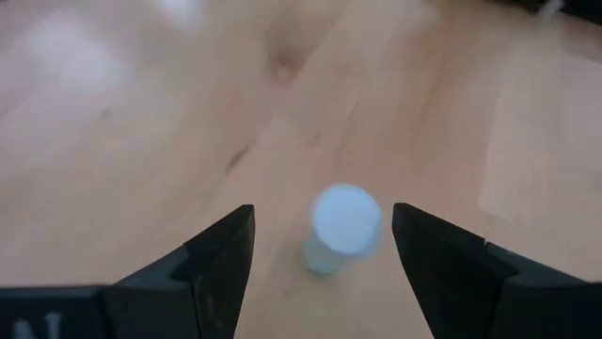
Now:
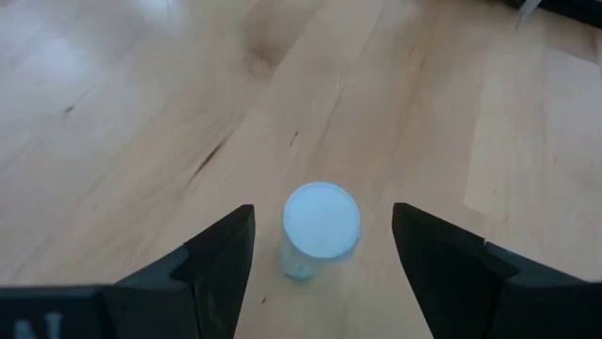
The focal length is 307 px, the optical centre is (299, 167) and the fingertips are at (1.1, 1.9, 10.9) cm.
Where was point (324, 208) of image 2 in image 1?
[348, 208]
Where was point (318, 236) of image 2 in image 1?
[341, 233]
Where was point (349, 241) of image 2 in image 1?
[369, 238]
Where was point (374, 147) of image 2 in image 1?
[392, 150]
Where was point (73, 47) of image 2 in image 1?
[107, 52]
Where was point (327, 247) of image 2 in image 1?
[350, 243]
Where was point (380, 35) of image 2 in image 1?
[399, 39]
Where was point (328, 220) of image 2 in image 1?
[352, 219]
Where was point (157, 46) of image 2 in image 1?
[183, 50]
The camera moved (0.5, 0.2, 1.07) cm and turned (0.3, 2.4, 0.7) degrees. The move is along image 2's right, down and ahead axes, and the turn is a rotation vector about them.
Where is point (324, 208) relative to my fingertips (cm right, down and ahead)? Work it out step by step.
Match in image 1: (348, 208)
Lens distortion: small, but the point shifts too little to triangulate reliably
Estimated depth: about 10.3 cm
Right of the camera = (x - centre x) * depth / focal length = (324 - 299) * 10.3 / 307 = 0.8 cm
Down from the camera = (y - centre y) * depth / focal length = (208 - 167) * 10.3 / 307 = 1.4 cm
Offset = (right, down, depth) - fingertips = (0.8, 1.4, 10.3) - (1.1, 1.9, 10.9) = (-0.3, -0.5, -0.6) cm
Between the fingers? yes
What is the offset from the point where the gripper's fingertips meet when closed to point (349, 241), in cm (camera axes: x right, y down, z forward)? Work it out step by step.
Match in image 1: (369, 238)
Lens distortion: small
Corrected for the turn = (369, 238) rotated by (-0.3, -2.4, -0.7) degrees = (357, 238)
Disparity in x = 357 - 349 = 8 px, too small to triangulate
Estimated depth: about 9.9 cm
Right of the camera = (x - centre x) * depth / focal length = (349 - 299) * 9.9 / 307 = 1.6 cm
Down from the camera = (y - centre y) * depth / focal length = (241 - 167) * 9.9 / 307 = 2.4 cm
Offset = (right, down, depth) - fingertips = (1.6, 2.4, 9.9) - (1.1, 1.9, 10.9) = (0.5, 0.5, -1.0) cm
Between the fingers? yes
